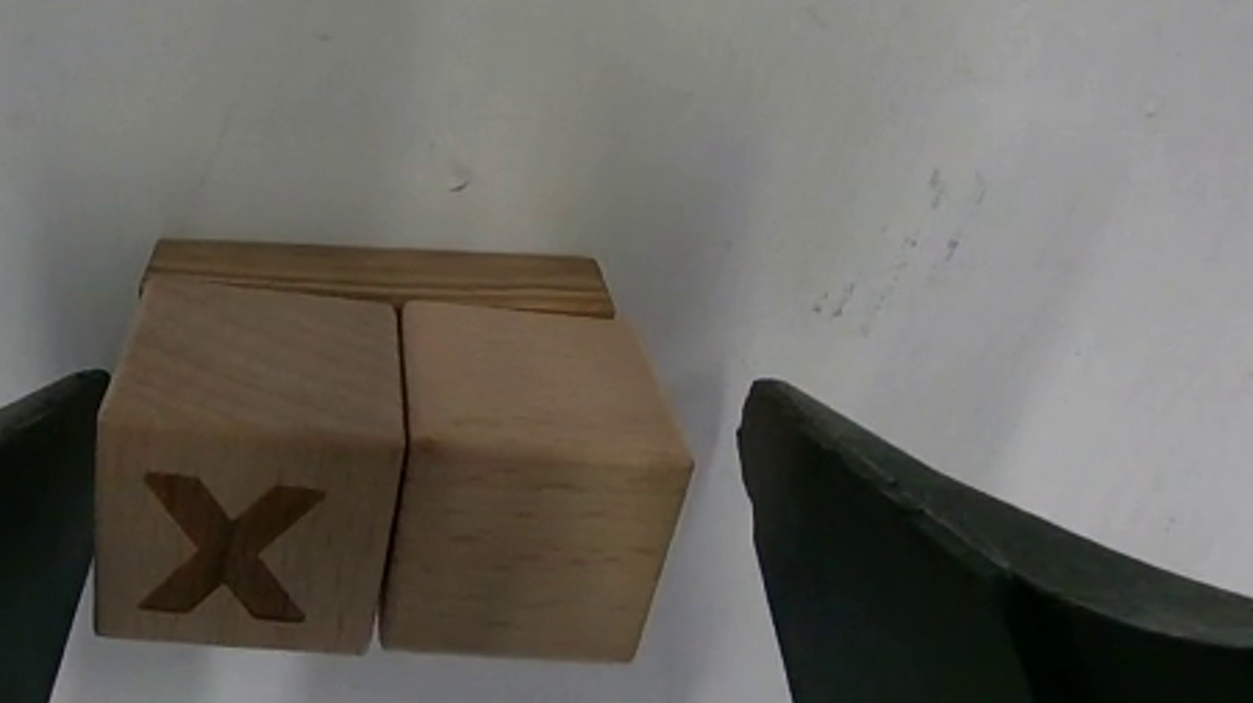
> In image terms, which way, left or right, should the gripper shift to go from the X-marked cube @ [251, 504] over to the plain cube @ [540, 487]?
Right.
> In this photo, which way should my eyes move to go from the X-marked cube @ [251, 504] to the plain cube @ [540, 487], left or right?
Right.
